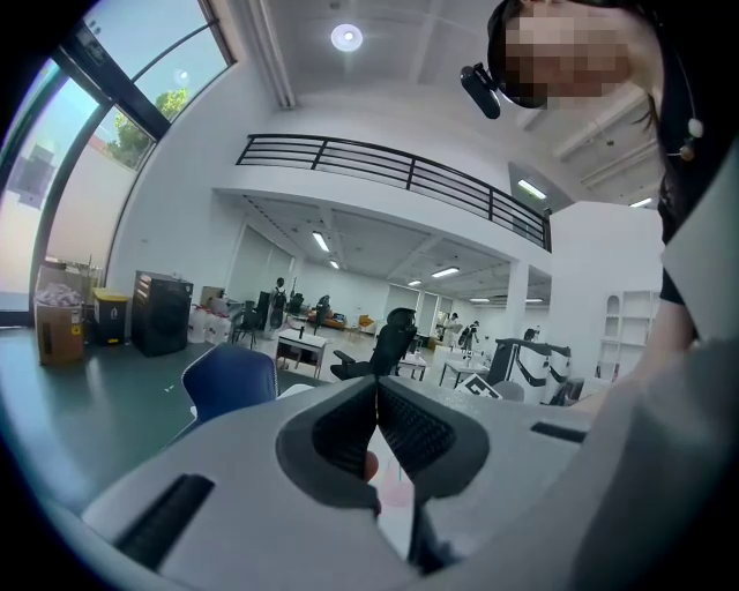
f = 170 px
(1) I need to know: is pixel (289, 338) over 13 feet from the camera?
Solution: No
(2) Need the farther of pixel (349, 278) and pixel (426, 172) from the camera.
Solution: Pixel (349, 278)
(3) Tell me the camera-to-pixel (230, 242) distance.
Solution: About 9.3 feet
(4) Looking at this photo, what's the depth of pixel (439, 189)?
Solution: About 7.9 feet
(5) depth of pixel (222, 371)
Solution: About 1.8 feet
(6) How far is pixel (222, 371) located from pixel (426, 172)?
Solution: About 10.8 feet
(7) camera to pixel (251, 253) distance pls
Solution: About 11.9 feet
